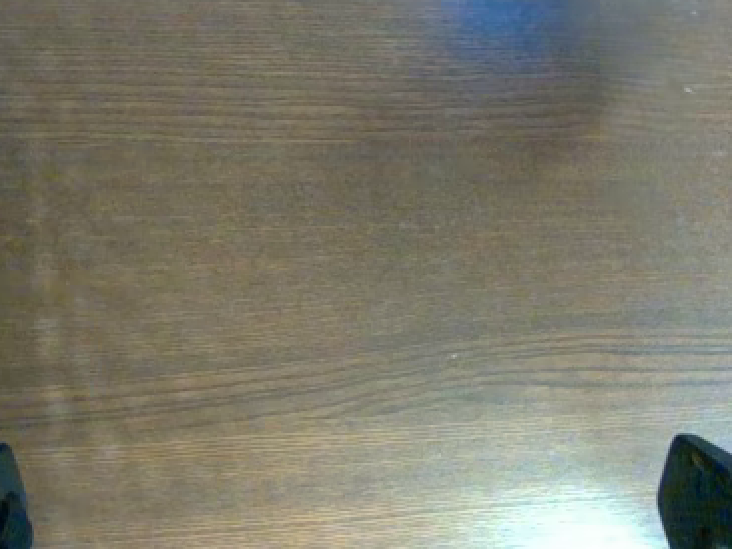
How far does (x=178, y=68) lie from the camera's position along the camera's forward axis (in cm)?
38.8

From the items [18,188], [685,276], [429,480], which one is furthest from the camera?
[685,276]

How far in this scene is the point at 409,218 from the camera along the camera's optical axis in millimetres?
409

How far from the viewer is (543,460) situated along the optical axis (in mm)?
418

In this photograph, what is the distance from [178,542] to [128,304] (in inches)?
5.57

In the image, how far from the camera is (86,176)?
377mm

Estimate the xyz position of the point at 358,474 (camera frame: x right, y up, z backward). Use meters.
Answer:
(-0.005, -0.121, -0.398)

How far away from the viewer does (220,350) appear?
0.39 m

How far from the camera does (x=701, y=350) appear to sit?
43.9 centimetres

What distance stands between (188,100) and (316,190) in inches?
3.75

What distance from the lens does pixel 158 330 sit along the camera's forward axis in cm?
38.2

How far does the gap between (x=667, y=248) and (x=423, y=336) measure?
0.18 meters

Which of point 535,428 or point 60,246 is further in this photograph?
point 535,428

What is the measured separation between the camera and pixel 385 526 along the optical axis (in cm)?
40.0

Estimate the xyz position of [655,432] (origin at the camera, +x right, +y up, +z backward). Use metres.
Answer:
(0.188, -0.103, -0.431)

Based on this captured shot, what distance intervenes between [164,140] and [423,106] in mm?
163

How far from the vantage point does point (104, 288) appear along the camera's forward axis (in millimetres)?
377

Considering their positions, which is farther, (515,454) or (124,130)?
(515,454)

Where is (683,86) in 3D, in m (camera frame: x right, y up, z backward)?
(0.218, 0.129, -0.444)

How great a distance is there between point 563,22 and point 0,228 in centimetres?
37.9

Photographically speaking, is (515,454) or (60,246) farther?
(515,454)

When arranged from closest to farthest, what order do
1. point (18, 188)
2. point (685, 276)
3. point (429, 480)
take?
point (18, 188) → point (429, 480) → point (685, 276)

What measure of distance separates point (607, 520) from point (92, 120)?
40.6 centimetres
